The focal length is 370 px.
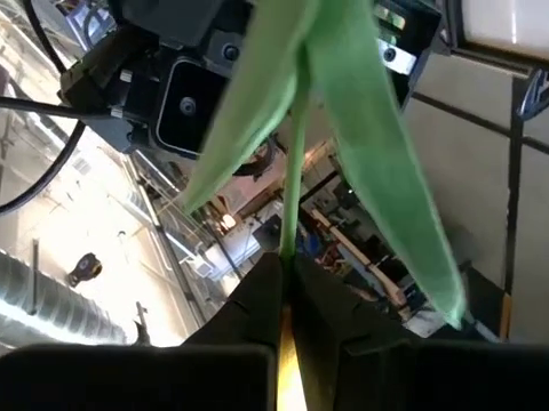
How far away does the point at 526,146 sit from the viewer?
201.9 centimetres

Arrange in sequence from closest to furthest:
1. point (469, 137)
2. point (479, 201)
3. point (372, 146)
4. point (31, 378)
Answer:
point (31, 378)
point (372, 146)
point (469, 137)
point (479, 201)

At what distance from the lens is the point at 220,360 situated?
35 millimetres

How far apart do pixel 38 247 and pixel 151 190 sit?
2.003 m

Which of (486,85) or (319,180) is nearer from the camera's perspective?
(486,85)

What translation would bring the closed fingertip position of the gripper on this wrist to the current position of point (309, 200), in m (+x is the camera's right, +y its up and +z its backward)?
(0.417, 0.083, -4.492)

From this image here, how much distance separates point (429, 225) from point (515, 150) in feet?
7.952

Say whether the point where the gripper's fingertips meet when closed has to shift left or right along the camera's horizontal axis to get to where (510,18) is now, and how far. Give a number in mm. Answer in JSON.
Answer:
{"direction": "right", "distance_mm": 332}

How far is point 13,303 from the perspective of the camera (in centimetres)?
264.1

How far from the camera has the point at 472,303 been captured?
14.487 ft

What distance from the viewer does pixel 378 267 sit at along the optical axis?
11.179 feet

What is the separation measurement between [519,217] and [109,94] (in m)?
2.895

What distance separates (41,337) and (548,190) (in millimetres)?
3710

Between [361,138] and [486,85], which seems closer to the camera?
[361,138]

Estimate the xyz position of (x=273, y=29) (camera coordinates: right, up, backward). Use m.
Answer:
(0.000, 0.043, -0.090)

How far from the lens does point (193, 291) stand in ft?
16.179

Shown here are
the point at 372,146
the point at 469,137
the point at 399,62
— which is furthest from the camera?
the point at 469,137

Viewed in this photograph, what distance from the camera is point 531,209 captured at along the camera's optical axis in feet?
7.779

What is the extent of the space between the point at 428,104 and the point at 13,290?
326.6 cm

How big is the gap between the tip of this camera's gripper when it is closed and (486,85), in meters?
2.230

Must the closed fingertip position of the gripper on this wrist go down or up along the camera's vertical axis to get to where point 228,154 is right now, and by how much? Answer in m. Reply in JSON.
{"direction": "up", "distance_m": 0.034}

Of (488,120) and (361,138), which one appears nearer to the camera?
(361,138)

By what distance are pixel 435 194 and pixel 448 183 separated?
0.371m

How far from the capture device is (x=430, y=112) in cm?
254.6

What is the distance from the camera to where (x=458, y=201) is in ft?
10.116

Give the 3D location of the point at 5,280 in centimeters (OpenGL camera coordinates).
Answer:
(-200.6, -55.8, -261.6)

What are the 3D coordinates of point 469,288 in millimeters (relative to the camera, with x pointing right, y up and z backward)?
(2139, -914, -4176)
